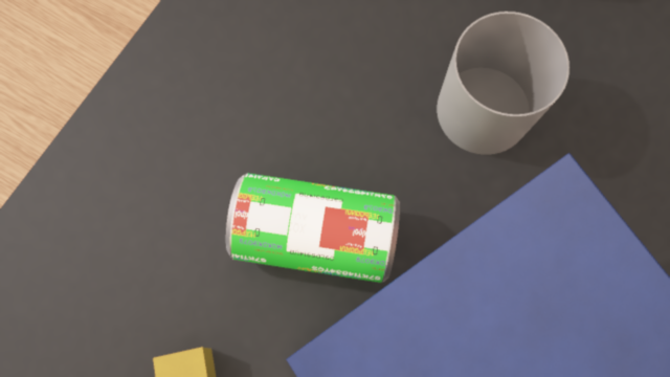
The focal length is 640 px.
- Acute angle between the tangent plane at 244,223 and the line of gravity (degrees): 70
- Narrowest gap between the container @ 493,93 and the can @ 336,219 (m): 0.08
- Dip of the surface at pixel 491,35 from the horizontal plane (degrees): 89
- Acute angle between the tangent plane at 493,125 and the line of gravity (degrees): 1
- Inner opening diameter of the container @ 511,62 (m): 0.08
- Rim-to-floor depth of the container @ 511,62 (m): 0.09
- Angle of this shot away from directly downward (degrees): 16
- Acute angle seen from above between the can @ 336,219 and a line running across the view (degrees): 9
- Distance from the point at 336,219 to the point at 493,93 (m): 0.19
